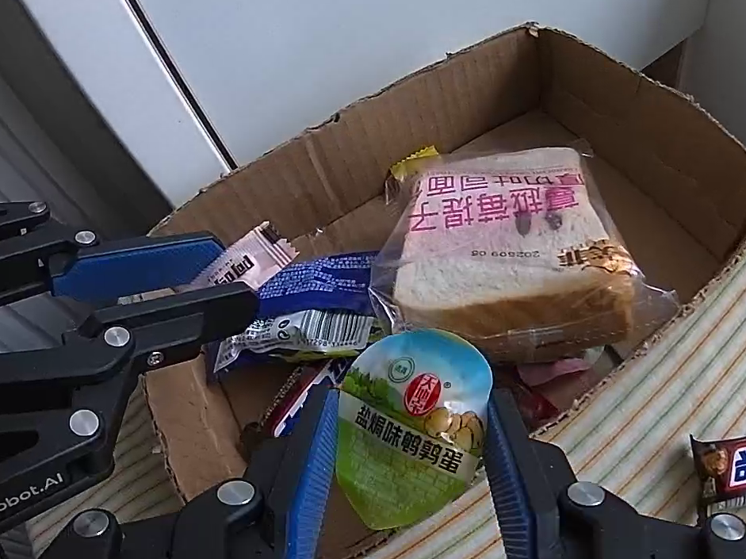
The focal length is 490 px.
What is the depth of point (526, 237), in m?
0.161
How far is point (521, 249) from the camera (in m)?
0.158
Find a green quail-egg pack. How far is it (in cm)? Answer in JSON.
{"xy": [412, 427], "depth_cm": 10.7}
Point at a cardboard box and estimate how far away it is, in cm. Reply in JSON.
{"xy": [656, 109], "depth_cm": 20.4}
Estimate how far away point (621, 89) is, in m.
0.217
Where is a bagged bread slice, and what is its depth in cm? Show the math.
Location: (513, 253)
Endpoints: (373, 277), (620, 242)
Span in the image = √((620 − 373)² + (277 − 242)²) = 249 px
Actual span ≈ 8.7 cm
Depth = focal length × actual span ÷ span in the image = 490 × 8.7 ÷ 249 = 17.1 cm
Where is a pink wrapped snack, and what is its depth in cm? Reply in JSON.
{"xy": [242, 264], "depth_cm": 15.4}
